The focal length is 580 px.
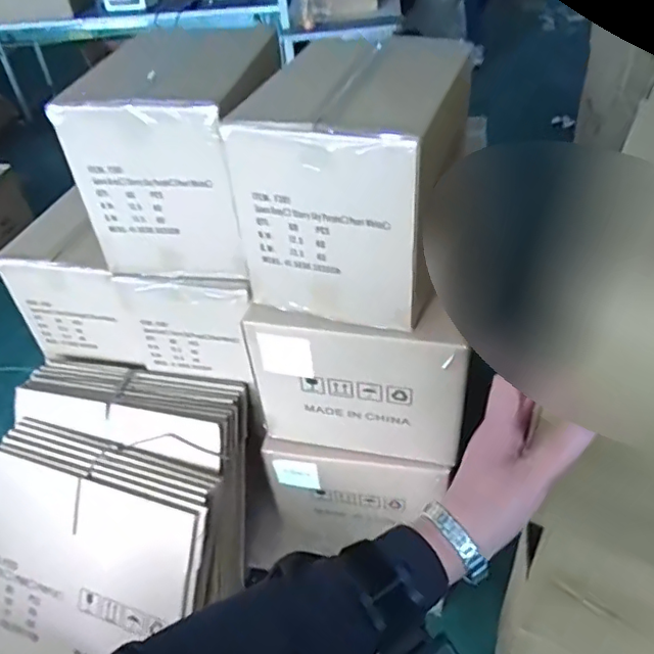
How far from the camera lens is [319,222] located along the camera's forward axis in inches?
37.13

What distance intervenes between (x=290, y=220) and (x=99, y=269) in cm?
54.2

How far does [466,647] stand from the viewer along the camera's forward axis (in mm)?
1373

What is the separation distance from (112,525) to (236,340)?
18.81 inches

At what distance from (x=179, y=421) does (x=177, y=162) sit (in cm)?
57.6

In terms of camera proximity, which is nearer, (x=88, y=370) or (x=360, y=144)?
(x=360, y=144)

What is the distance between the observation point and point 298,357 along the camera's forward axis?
1.137m

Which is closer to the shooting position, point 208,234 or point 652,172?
point 652,172

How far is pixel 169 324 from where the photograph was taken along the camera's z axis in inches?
51.61

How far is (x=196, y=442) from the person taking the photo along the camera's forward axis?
1.269 meters

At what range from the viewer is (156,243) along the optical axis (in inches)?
45.73

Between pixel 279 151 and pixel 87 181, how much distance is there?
43.3 centimetres

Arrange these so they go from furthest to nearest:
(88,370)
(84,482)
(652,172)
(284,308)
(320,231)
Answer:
(88,370), (84,482), (284,308), (320,231), (652,172)

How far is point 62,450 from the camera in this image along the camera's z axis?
4.234ft

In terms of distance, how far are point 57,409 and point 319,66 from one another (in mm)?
938

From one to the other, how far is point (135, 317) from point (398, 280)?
643 mm

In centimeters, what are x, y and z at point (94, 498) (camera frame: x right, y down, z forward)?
(-50.0, 36.8, 124.7)

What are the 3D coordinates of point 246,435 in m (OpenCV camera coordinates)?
(-0.188, 0.255, 1.357)

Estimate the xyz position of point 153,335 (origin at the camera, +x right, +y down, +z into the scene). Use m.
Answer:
(-0.399, 0.020, 1.336)

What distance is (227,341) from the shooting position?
51.07 inches

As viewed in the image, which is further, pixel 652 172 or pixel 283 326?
pixel 283 326

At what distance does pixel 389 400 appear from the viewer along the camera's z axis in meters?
1.131

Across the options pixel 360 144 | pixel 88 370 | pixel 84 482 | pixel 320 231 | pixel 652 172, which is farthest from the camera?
pixel 88 370
